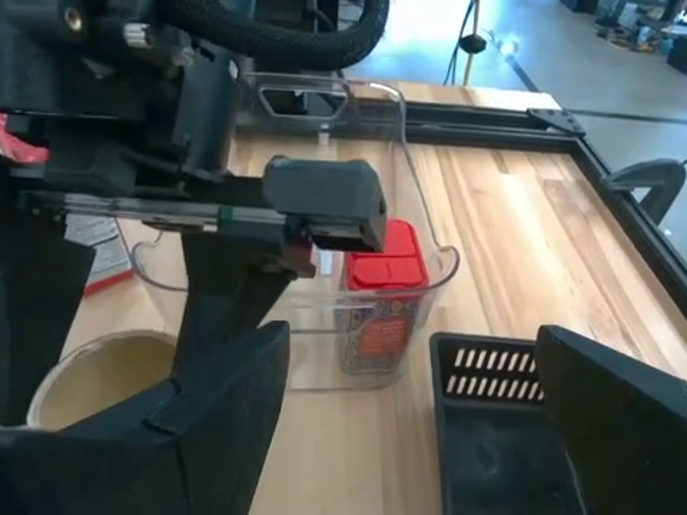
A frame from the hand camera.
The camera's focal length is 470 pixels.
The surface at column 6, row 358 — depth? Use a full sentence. From where the picture was taken, the surface at column 6, row 358 is about 7 in away.
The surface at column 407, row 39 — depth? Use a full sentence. From where the picture was taken, the surface at column 407, row 39 is about 131 in away.
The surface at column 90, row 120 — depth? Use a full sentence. From where the picture was taken, the surface at column 90, row 120 is about 6 in away.
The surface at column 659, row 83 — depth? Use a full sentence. From where the picture was taken, the surface at column 659, row 83 is about 125 in away.
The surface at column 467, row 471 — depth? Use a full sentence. From where the picture was taken, the surface at column 467, row 471 is about 11 in away.
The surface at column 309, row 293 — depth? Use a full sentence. From where the picture was taken, the surface at column 309, row 293 is about 9 in away.
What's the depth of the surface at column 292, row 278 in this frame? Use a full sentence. The surface at column 292, row 278 appears at a camera distance of 7 in.
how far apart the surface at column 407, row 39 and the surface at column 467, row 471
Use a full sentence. Measured point to point, the surface at column 407, row 39 and the surface at column 467, row 471 are 139 in apart.
